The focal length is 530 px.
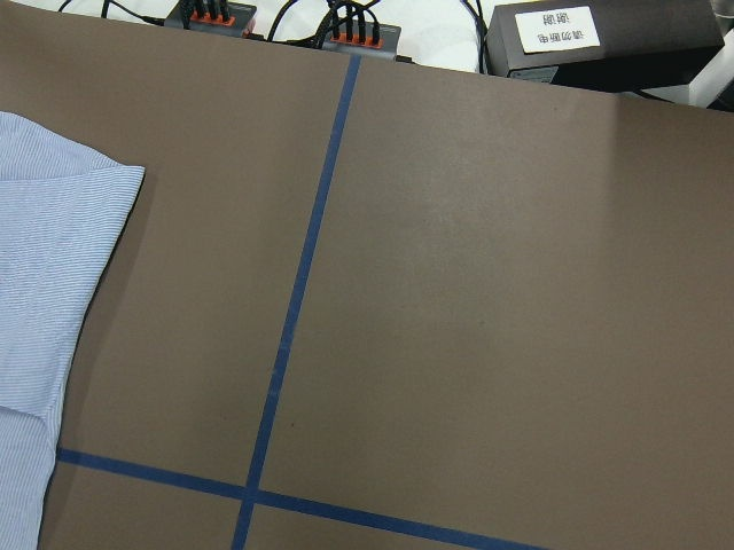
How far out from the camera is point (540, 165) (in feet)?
1.564

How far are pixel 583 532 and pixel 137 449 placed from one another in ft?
1.146

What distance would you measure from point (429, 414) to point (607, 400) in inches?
5.61

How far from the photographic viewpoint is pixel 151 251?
1.518 ft

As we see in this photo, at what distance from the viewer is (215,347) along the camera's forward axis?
439 mm

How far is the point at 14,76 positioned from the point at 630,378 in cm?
62.4

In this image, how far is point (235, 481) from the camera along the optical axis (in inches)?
16.18

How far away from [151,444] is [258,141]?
275 mm

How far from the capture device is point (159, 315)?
1.467 feet

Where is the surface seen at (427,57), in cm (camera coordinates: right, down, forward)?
(6.9, -25.4, 62.5)

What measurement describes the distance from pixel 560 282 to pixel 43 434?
438 millimetres

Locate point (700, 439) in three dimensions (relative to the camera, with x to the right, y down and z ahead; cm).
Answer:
(26.0, 13.0, 41.5)

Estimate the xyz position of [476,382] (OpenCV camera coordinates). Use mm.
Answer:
(87, 88, 429)

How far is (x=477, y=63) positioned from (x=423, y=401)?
0.408 m

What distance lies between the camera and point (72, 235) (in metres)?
0.464

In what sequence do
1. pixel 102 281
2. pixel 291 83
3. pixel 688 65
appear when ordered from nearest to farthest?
pixel 102 281 < pixel 291 83 < pixel 688 65

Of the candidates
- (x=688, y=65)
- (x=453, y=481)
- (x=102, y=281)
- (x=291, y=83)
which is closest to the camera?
(x=453, y=481)

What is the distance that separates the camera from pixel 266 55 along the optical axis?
511mm

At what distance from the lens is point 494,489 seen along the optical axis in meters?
0.407

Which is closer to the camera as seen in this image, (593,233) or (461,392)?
(461,392)

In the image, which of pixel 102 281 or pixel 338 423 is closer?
pixel 338 423

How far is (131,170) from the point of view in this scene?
1.560 feet

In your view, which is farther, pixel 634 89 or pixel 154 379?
pixel 634 89
